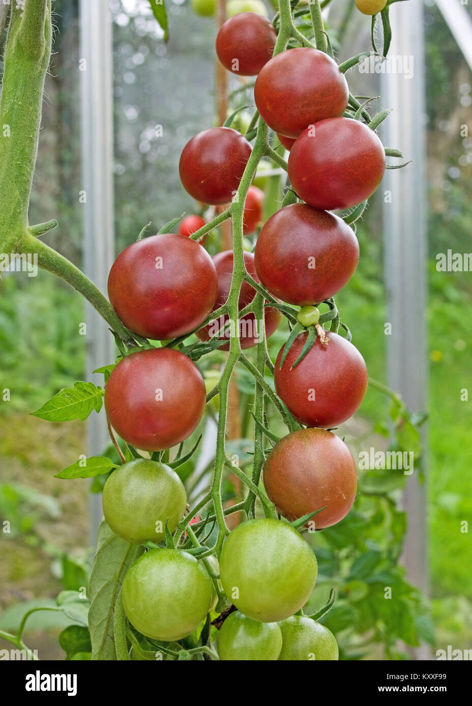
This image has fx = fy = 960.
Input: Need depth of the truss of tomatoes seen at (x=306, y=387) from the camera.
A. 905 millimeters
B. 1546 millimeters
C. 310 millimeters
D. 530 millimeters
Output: C
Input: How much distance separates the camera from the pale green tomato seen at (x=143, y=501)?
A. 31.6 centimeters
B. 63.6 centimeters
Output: A
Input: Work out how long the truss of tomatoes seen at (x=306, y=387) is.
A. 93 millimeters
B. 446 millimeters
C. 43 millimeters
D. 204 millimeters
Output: D
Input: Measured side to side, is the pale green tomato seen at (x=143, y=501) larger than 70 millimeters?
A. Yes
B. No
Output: B
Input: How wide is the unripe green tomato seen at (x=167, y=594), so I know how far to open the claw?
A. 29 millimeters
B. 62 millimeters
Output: A
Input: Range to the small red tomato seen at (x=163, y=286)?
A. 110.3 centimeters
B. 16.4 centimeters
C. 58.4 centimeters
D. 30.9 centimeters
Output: D
